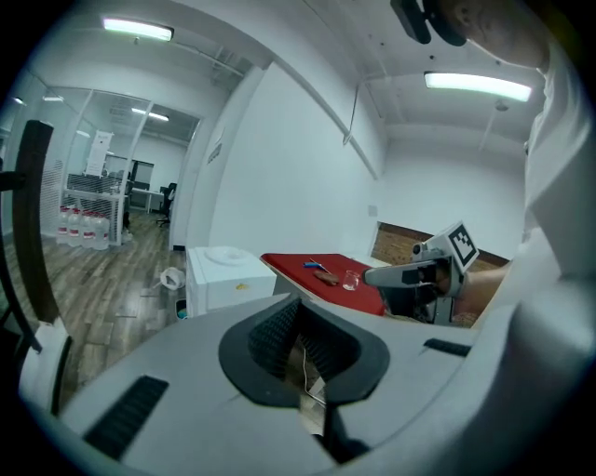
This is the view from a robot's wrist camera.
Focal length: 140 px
**Question:** Tell me how far into the scene the spot near column 224, row 274 sits, measured from the camera. Answer in centimetres. No need to be exact.
**Answer:** 38 cm.

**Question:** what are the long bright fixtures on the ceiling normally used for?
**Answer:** they're used to light up the room.

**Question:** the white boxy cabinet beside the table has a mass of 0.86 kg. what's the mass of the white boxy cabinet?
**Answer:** 0.86 kg

**Question:** In three-dimensional space, how far apart are the spot at column 384, row 225 and the spot near column 224, row 274, in centimetres? No need to be exact.
**Answer:** 269 cm.

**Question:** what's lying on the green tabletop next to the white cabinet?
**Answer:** the tabletop is actually red, not green, and it has a few small items on it, including something blue.

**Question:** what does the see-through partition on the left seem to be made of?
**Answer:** it seems to be made of glass panels in a light frame.

